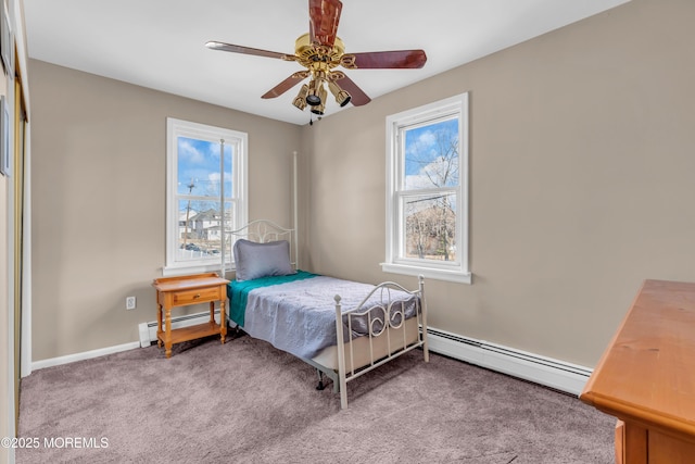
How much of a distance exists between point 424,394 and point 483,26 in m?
2.56

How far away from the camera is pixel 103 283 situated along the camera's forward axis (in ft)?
10.0

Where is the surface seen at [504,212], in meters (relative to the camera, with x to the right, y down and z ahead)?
(1.22, -0.15, 2.61)

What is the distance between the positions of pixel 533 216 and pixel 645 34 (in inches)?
48.8

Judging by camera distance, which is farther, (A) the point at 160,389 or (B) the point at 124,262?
(B) the point at 124,262

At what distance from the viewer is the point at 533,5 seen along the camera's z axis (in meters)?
2.08

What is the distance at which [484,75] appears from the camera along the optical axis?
8.86 feet

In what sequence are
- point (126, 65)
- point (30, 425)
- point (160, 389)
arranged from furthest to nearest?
1. point (126, 65)
2. point (160, 389)
3. point (30, 425)

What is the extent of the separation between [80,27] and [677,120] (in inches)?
151

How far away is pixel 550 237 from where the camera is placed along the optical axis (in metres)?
2.38

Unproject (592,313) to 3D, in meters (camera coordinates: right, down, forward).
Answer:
(1.62, 0.54, 2.21)

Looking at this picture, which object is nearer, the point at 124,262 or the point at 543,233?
the point at 543,233

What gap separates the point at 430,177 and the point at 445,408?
197 cm

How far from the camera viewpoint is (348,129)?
386cm

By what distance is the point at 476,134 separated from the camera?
2.76 metres

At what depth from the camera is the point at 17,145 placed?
192 cm

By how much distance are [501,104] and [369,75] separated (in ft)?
3.80

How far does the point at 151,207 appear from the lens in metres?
3.30

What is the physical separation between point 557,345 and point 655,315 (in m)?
1.63

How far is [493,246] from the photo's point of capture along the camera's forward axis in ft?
8.77

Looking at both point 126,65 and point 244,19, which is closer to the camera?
point 244,19

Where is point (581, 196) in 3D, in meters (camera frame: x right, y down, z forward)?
(1.57, -0.24, 2.24)

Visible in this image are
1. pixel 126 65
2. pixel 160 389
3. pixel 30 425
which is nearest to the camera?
pixel 30 425
